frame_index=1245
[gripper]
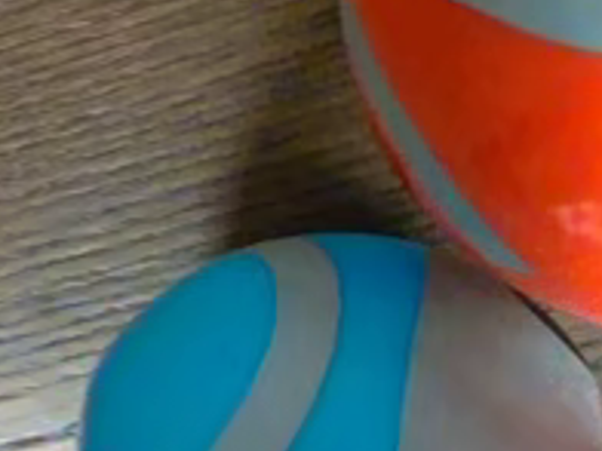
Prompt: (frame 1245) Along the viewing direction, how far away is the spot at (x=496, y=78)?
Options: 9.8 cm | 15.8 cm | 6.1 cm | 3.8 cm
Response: 6.1 cm

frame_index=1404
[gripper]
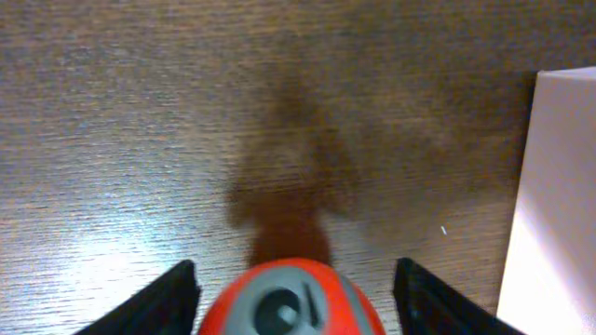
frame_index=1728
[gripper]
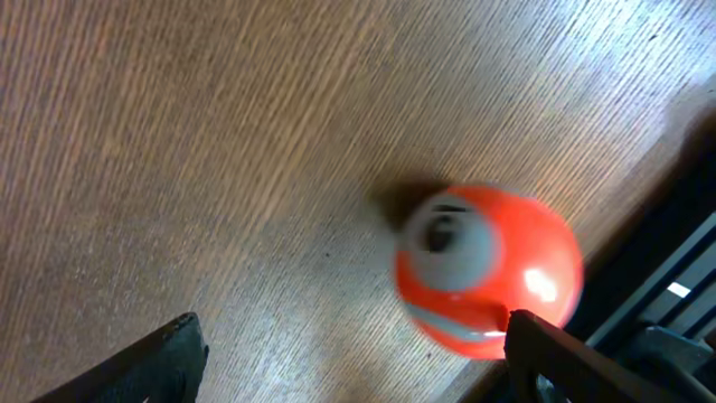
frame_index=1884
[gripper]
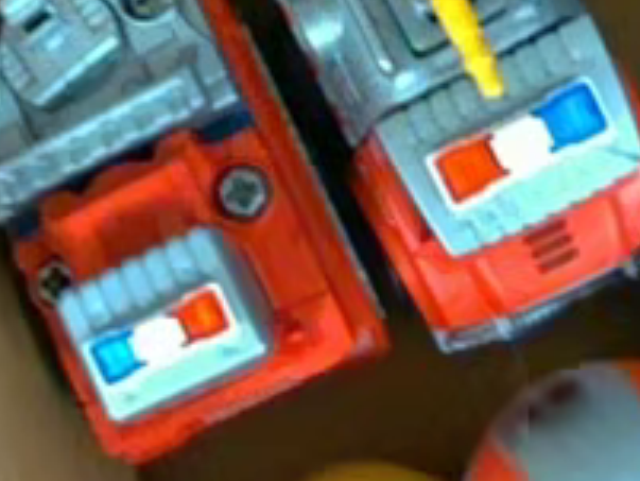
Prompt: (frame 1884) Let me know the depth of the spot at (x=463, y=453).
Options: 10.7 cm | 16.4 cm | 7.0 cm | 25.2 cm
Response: 25.2 cm

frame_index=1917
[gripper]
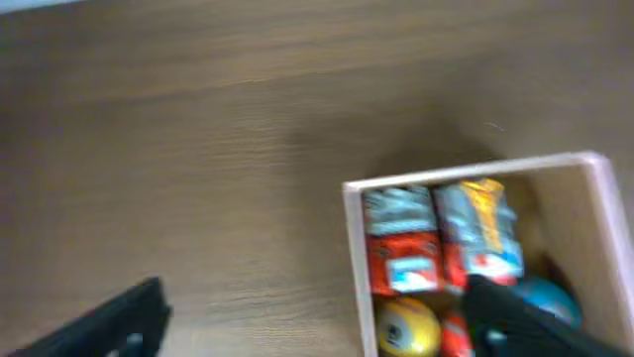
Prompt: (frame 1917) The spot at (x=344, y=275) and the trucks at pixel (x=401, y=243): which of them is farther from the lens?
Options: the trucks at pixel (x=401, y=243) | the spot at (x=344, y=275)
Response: the spot at (x=344, y=275)

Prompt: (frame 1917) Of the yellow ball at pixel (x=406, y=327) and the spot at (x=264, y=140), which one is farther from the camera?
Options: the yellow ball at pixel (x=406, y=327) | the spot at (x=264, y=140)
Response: the spot at (x=264, y=140)

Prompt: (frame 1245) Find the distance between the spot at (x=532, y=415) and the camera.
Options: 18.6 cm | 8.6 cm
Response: 8.6 cm

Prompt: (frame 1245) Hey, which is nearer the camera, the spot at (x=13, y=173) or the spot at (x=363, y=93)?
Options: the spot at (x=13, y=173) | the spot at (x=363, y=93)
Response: the spot at (x=363, y=93)

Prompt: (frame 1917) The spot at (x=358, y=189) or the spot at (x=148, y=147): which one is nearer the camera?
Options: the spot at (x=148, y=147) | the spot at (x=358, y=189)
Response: the spot at (x=358, y=189)

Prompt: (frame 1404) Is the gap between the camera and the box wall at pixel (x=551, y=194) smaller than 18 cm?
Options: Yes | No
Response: Yes

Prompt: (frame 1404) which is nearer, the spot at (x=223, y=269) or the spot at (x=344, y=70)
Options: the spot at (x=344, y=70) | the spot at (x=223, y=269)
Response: the spot at (x=344, y=70)

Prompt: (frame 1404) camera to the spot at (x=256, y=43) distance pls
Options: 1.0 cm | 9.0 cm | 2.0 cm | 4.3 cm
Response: 9.0 cm

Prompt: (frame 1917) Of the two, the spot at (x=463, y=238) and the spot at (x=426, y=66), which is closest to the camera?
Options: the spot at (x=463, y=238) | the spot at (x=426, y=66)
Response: the spot at (x=463, y=238)

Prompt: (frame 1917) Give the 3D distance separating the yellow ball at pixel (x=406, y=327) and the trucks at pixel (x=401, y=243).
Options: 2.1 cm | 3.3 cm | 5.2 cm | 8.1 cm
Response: 8.1 cm

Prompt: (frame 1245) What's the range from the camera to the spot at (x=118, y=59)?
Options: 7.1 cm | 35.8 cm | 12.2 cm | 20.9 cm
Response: 12.2 cm

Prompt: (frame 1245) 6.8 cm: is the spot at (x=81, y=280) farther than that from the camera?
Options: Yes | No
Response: Yes

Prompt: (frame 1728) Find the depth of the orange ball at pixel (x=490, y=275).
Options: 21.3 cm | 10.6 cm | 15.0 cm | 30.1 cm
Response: 10.6 cm

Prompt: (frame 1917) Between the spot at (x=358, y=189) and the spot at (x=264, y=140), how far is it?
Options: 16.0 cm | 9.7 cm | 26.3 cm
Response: 16.0 cm

